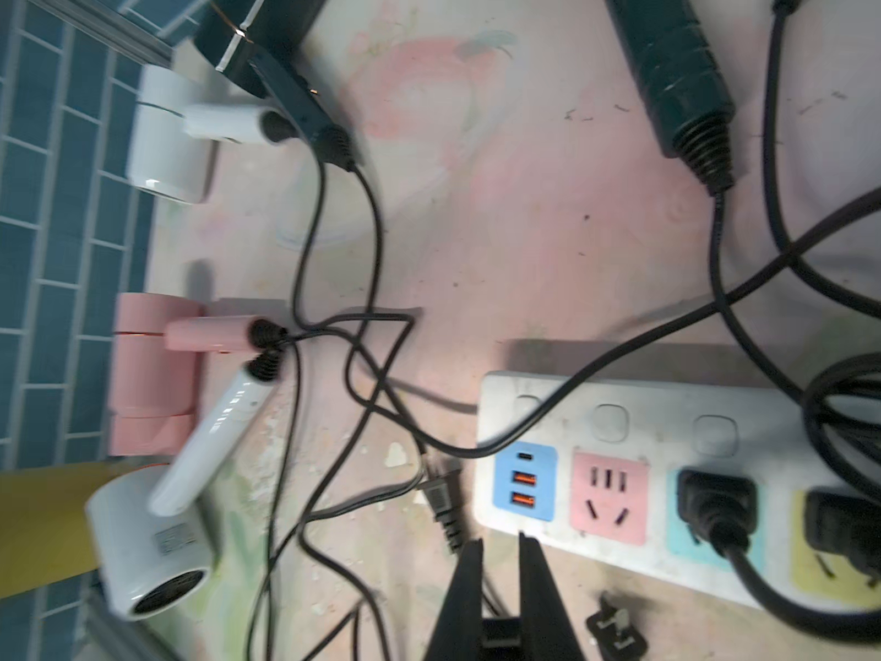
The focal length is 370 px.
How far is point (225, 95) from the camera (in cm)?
42.2
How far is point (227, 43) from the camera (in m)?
0.328
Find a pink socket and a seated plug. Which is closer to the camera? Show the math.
Pink socket: pixel (608, 497), depth ≈ 17.1 cm
Seated plug: pixel (714, 504), depth ≈ 13.2 cm
Depths: 13.2 < 17.1
Answer: seated plug
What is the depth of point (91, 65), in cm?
50.1
